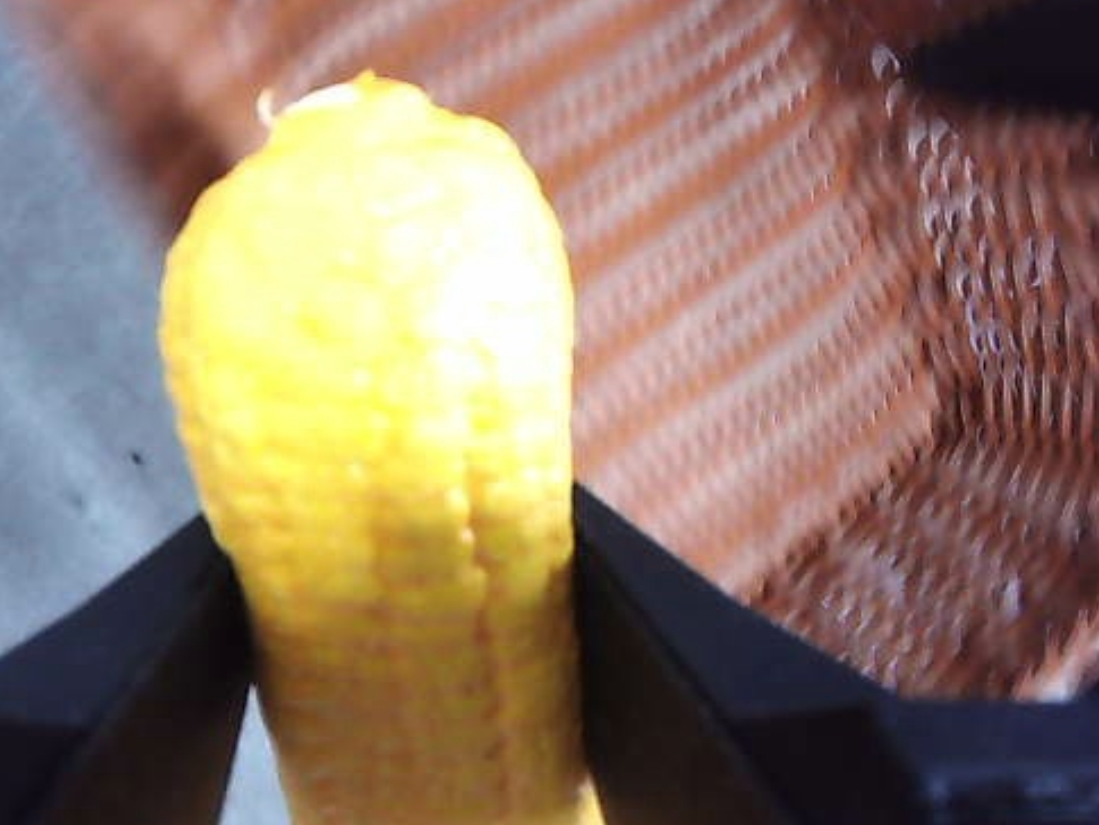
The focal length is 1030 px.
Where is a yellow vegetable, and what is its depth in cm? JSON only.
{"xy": [368, 329], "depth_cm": 9.3}
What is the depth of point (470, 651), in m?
0.10
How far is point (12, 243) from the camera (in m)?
0.37
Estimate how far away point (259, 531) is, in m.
0.10
